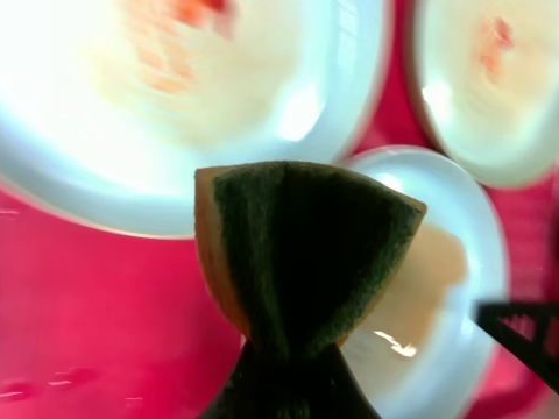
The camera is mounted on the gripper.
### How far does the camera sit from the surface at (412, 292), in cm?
23.5 centimeters

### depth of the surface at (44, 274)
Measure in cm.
15.0 centimeters

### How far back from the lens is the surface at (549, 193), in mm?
292 millimeters

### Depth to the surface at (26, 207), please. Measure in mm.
146 millimeters

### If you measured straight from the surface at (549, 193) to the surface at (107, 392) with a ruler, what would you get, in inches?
13.0 inches

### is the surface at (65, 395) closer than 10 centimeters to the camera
No

